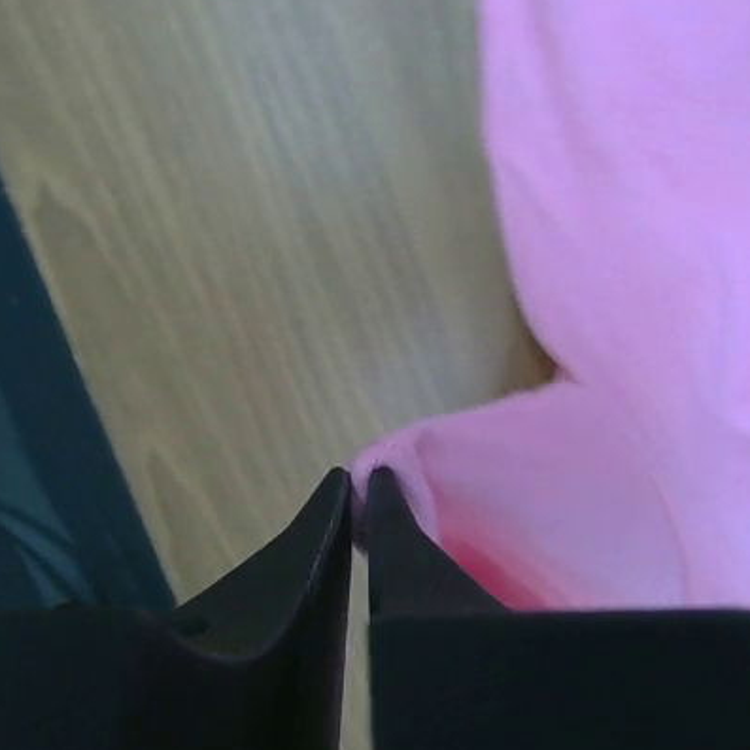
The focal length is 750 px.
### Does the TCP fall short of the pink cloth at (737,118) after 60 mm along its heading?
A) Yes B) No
A)

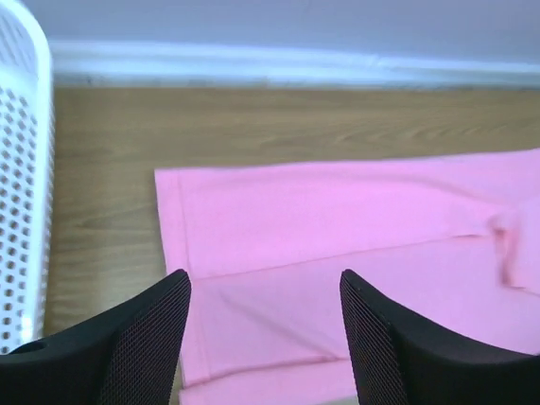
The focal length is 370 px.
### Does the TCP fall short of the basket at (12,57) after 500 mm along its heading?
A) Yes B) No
B)

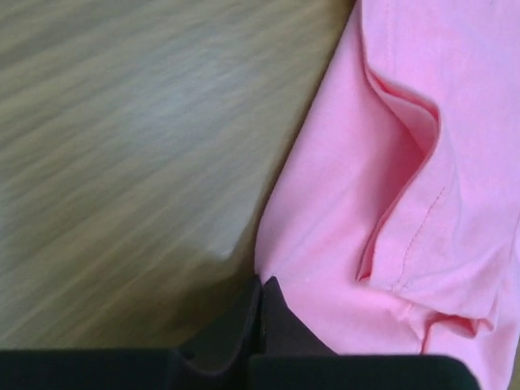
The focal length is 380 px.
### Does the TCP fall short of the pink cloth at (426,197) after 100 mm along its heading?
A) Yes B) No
B)

